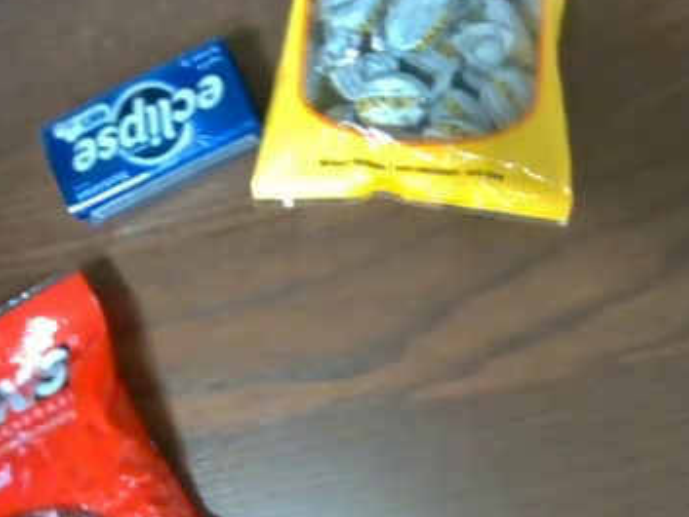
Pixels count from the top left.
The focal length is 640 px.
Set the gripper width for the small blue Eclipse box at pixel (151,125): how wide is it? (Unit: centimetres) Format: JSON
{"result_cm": 4}
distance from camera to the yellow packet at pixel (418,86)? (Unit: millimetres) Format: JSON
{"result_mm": 213}
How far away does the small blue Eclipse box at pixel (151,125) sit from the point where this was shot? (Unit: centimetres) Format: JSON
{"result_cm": 23}
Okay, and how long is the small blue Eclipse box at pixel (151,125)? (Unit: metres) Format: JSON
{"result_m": 0.08}
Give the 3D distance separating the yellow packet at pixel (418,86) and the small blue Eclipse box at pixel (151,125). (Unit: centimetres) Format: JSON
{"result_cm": 10}
